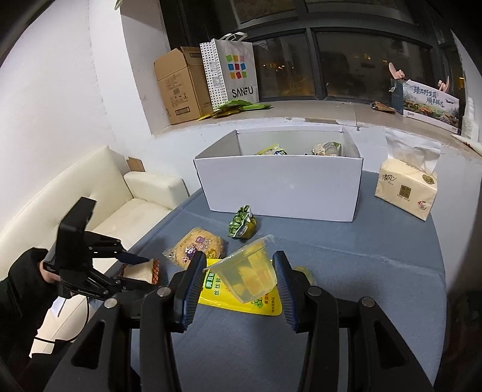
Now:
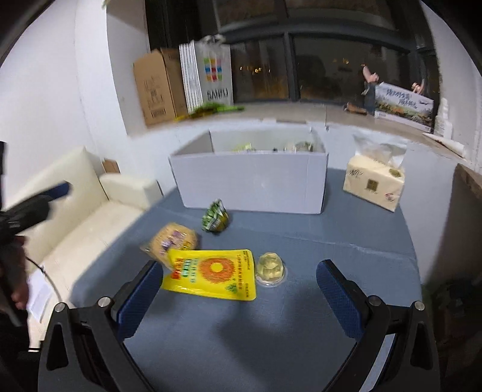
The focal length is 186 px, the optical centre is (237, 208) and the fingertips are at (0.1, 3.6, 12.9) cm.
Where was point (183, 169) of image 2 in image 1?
[209, 171]
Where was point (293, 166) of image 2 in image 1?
[325, 170]
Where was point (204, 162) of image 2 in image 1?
[231, 165]
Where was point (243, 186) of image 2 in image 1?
[272, 191]
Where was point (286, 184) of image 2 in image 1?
[318, 189]
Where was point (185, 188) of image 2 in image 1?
[210, 192]
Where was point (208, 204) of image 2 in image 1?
[236, 210]
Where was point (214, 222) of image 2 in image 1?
[241, 229]
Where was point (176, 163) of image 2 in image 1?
[201, 165]
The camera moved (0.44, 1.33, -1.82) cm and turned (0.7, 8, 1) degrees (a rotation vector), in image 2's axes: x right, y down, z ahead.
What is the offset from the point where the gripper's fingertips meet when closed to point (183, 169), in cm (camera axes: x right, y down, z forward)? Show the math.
Match in image 1: (209, 171)
Lens distortion: small
Corrected for the turn = (209, 171) rotated by (-0.7, -8, -1) degrees = (181, 173)
Shift in y = 173 - 169 = 4 px, too small to triangulate
Estimated depth ≈ 33.4 cm
Right of the camera ≈ -10.3 cm
Down from the camera ≈ -7.4 cm
From the fingertips = (right, down, depth) - fingertips = (-10.3, -7.4, 33.4) - (0.1, 3.6, 12.9) = (-10.4, -11.0, 20.5) cm
If I closed now, would that point be between the fingertips? no
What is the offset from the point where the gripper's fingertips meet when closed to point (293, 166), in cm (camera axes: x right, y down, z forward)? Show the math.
Match in image 1: (325, 170)
Lens distortion: small
Corrected for the turn = (325, 170) rotated by (-0.7, -8, -1) degrees = (294, 173)
Shift in y = 173 - 166 = 7 px, too small to triangulate
Estimated depth ≈ 27.7 cm
Right of the camera ≈ 8.8 cm
Down from the camera ≈ -6.7 cm
From the fingertips = (right, down, depth) - fingertips = (8.8, -6.7, 27.7) - (0.1, 3.6, 12.9) = (8.7, -10.3, 14.8) cm
If I closed now, would that point be between the fingertips? no
